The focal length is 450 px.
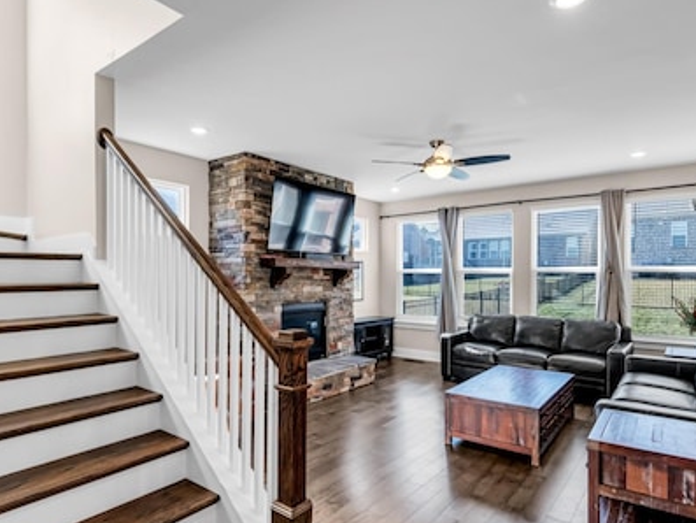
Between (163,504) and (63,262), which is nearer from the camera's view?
(163,504)

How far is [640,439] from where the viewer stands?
220cm

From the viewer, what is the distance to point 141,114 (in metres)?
3.87

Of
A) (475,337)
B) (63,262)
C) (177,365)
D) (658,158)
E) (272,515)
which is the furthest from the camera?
(475,337)

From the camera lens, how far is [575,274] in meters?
6.08

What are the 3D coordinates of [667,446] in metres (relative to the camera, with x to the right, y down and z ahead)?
(1.52, 0.88, 2.12)

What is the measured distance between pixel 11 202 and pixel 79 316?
1.55 metres

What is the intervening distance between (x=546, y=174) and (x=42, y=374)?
570cm

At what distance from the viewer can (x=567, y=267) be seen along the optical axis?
6143mm

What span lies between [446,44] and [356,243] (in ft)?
16.3

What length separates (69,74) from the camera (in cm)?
324

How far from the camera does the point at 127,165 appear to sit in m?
2.77

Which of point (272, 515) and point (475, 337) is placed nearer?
point (272, 515)

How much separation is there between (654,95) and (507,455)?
2942 mm

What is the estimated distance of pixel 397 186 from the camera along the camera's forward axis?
6686 millimetres

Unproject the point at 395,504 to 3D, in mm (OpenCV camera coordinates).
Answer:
(296, 1504, 2777)

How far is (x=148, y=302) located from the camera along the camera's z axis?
8.44ft

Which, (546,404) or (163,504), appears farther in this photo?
(546,404)

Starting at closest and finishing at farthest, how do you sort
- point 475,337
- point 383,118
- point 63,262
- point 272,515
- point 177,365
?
point 272,515
point 177,365
point 63,262
point 383,118
point 475,337

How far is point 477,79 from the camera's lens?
3.12 metres

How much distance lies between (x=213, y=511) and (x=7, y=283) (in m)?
1.88

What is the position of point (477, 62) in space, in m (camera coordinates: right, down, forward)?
(0.82, -1.25, 2.87)

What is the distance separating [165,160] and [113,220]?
7.17 ft
